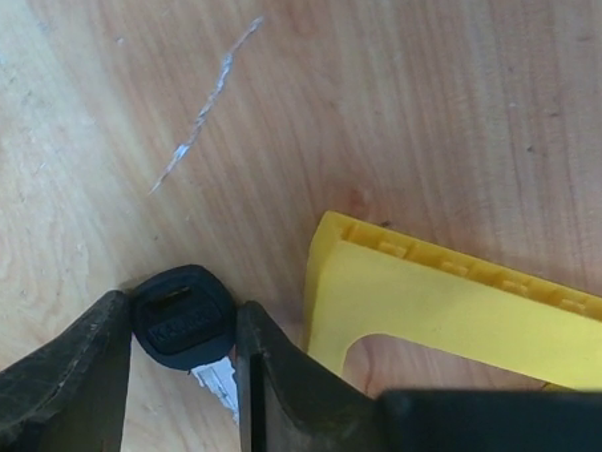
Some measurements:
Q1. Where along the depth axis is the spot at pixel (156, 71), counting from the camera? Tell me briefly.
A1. Somewhere near 0.119 m.

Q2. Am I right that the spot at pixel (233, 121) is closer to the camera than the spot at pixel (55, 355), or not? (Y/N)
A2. N.

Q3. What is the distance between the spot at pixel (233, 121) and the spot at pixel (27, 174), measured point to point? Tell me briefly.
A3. About 0.050 m.

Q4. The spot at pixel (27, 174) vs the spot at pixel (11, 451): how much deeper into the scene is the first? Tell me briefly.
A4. Something like 0.066 m.

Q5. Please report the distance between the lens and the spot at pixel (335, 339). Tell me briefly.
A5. Roughly 0.138 m from the viewpoint.

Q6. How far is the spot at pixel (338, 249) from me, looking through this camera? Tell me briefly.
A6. Roughly 0.127 m.

